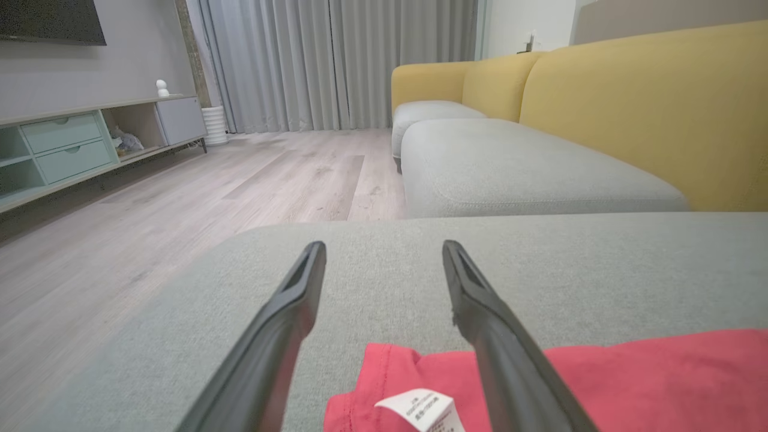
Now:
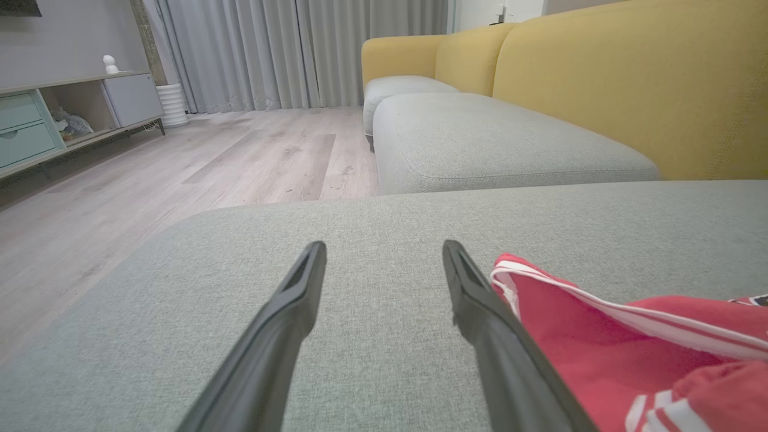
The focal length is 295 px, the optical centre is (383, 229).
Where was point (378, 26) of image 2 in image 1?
[407, 52]
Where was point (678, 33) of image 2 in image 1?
[704, 67]
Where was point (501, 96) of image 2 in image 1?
[528, 122]
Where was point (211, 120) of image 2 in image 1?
[249, 140]
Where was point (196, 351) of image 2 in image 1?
hidden
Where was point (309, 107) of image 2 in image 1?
[340, 128]
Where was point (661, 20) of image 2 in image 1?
[687, 54]
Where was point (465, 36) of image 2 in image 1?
[493, 63]
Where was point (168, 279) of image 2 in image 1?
[232, 286]
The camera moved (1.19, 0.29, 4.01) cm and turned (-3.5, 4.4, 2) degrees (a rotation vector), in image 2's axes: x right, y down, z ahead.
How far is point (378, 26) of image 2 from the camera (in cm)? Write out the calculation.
Match in image 1: (407, 52)
Lens distortion: small
With the camera's turn undone = (407, 52) rotated by (3.5, -4.4, -2) degrees = (378, 27)
Shift in y = 27 - 26 = 1 px, too small to triangulate
Depth by eye ~ 307.7 cm
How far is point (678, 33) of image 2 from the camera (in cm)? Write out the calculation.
Match in image 1: (704, 67)
Lens distortion: too large to triangulate
Depth by eye ~ 57.6 cm
